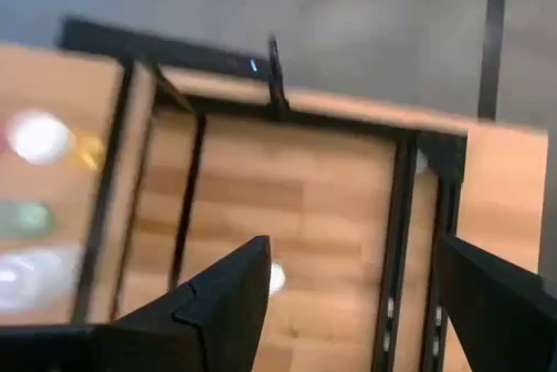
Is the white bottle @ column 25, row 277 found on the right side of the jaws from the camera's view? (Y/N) N
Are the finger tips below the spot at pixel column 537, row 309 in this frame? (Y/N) N.
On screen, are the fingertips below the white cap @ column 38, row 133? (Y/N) Y.
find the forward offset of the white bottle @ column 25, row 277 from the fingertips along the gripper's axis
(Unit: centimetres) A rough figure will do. The white bottle @ column 25, row 277: 8 centimetres.
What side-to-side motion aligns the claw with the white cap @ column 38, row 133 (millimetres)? 196 millimetres to the left, roughly.
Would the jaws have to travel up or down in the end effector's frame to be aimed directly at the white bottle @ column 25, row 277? Move down.
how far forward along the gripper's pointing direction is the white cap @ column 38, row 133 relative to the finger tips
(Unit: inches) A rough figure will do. Approx. 5 inches.
